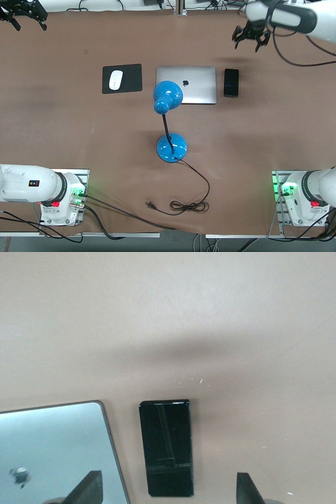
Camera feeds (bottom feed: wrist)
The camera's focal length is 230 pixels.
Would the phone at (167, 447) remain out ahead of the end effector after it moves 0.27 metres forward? no
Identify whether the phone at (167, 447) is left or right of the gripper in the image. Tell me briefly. Left!
